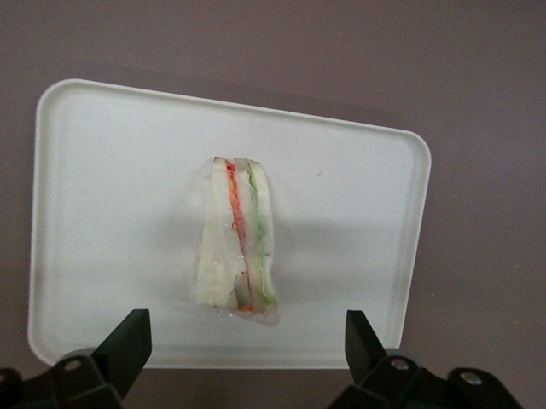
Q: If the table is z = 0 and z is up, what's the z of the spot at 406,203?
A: 0mm
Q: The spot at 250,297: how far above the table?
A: 18mm
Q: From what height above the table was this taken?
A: 319mm
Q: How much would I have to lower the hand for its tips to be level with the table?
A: 163mm
